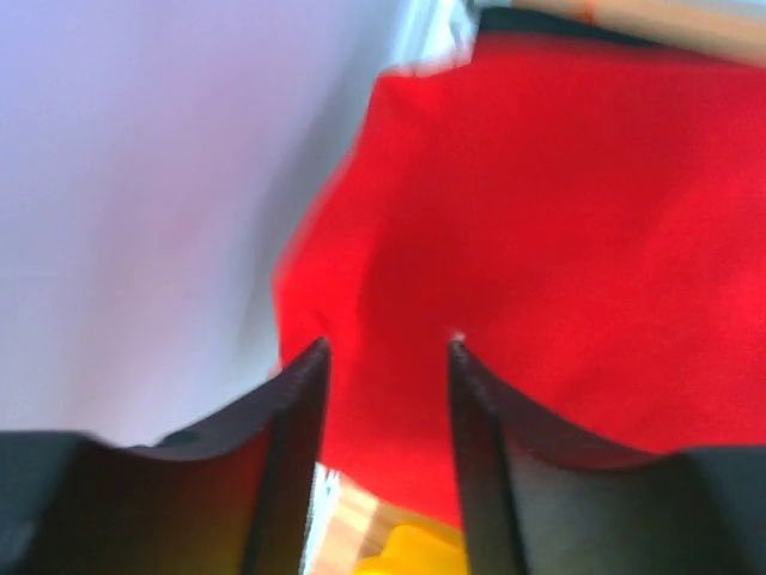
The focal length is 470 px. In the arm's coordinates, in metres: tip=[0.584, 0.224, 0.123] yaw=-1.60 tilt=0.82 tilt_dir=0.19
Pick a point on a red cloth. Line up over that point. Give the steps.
Red cloth: pixel (554, 203)
Where the gripper would land: (410, 335)
Error right in the picture: about 0.054 m
Error up in the picture: about 0.053 m
Picture right, in the arm's axes = (cos(yaw), sin(yaw)) = (cos(-1.60), sin(-1.60)) = (-0.029, -1.000)
Picture up, in the arm's axes = (-sin(yaw), cos(yaw)) = (1.000, -0.029)
Move = error right * picture right + error up * picture up = 0.054 * (-0.029, -1.000) + 0.053 * (1.000, -0.029) = (0.051, -0.056) m
Target = tip + move = (0.584, 0.224) + (0.051, -0.056) = (0.635, 0.168) m
Length of the move = sqrt(0.051^2 + (-0.056)^2) = 0.076 m
Lined up already (within 0.02 m)? 0.076 >= 0.02, so no
